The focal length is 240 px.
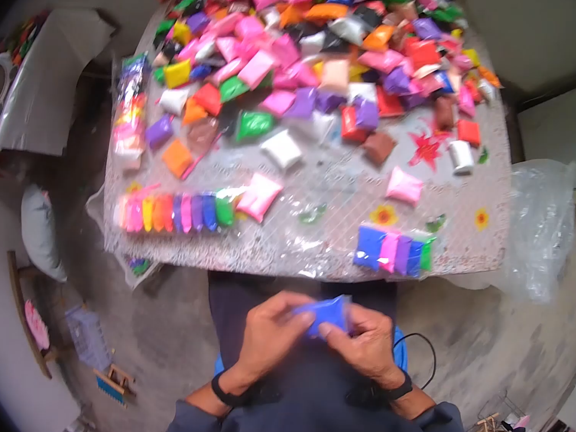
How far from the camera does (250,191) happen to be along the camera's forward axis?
379 millimetres

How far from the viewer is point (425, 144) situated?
0.370m

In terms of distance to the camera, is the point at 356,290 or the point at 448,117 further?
the point at 356,290

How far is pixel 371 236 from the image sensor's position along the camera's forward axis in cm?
35.6

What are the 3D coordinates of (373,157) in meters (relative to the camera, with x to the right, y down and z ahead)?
(0.139, -0.097, 0.360)

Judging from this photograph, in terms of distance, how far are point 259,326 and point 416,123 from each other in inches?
16.65

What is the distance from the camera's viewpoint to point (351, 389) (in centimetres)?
28.3

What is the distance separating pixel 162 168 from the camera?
1.304 feet

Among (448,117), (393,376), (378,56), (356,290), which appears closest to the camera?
(393,376)

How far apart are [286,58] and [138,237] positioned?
43.4cm

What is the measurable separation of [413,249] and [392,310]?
20.1cm

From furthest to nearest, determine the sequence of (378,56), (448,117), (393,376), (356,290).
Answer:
(356,290)
(448,117)
(378,56)
(393,376)

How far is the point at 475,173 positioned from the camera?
36.0cm

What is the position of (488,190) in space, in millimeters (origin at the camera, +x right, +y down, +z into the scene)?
(420, -54, 362)

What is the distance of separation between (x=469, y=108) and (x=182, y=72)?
0.585 m

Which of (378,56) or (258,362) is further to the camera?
(378,56)

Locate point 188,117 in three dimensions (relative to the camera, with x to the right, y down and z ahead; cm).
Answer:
(-17.9, -17.2, 36.3)

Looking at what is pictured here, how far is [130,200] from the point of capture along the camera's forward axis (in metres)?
0.356

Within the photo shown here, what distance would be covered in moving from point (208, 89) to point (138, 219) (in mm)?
261

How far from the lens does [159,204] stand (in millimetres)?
360

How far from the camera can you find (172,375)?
3.348 feet

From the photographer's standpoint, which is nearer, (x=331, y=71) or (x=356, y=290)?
(x=331, y=71)

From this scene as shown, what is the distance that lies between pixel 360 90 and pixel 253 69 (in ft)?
0.606
